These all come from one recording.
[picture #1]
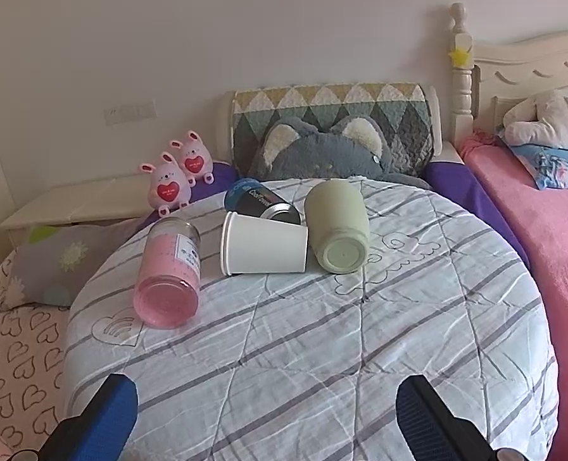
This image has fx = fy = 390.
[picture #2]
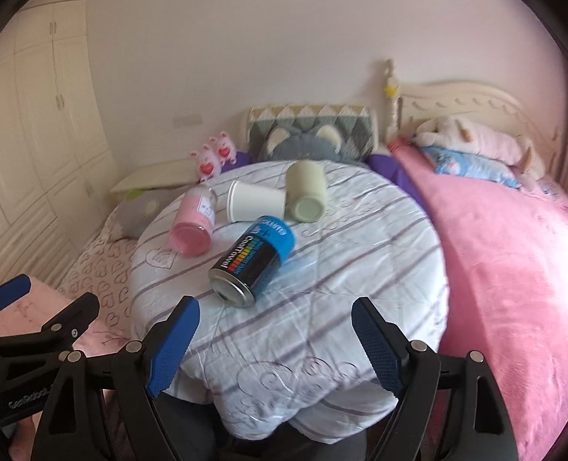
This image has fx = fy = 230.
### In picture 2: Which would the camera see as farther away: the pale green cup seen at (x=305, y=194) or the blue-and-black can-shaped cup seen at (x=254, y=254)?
The pale green cup.

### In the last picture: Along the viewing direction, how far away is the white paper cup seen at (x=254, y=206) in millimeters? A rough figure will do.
Somewhere near 369mm.

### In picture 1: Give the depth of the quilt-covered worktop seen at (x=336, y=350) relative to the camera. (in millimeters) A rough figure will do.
The camera is 327mm from the quilt-covered worktop seen at (x=336, y=350).

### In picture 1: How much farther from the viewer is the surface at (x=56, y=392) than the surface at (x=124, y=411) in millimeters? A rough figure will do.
About 720mm further away.

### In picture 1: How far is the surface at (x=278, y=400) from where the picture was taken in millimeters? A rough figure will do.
Looks like 287mm.

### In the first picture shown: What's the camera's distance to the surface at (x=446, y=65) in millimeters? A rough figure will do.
It's roughly 1230mm from the lens.

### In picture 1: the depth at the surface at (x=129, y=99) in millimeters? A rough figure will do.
That's 1499mm.

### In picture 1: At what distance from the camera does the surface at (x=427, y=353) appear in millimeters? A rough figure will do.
Depth: 309mm.

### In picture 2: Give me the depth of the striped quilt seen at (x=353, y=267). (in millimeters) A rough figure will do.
The striped quilt seen at (x=353, y=267) sits about 293mm away.

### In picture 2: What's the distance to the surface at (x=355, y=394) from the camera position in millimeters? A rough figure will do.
236mm from the camera.

